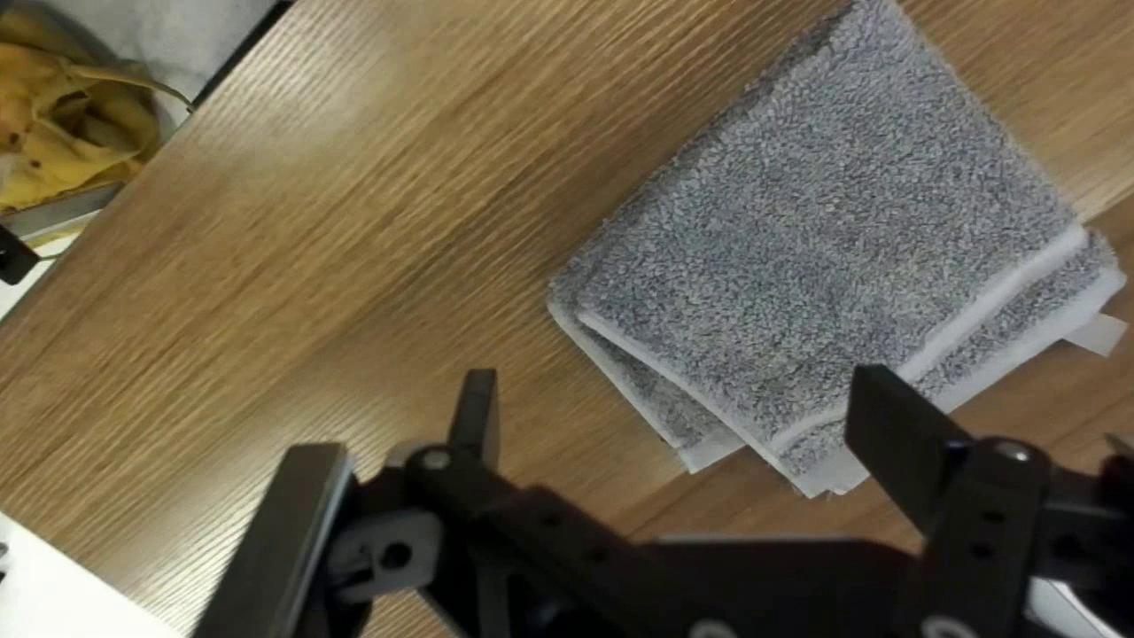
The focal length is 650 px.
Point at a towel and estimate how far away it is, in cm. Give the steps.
Position in the image: (844, 229)
Edges: (652, 424), (995, 122)
Apparent size = sqrt((995 - 652)**2 + (424 - 122)**2) = 457 px
Actual size ~ 20.3 cm
Depth = focal length * actual size / apparent size = 650 * 20.3 / 457 = 28.9 cm
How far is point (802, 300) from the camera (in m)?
0.30
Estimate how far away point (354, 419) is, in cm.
34.6
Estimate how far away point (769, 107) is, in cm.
26.4
